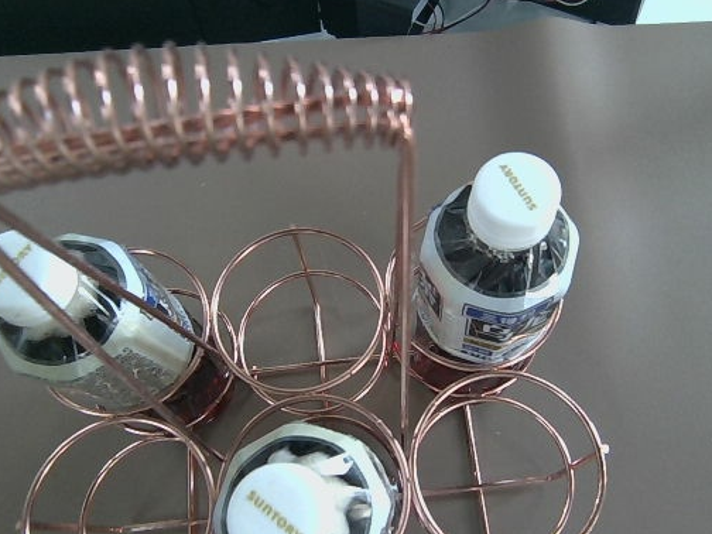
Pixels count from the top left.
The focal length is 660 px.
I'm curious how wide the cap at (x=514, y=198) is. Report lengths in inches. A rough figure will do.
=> 1 in
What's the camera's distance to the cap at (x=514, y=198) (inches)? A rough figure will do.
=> 9 in
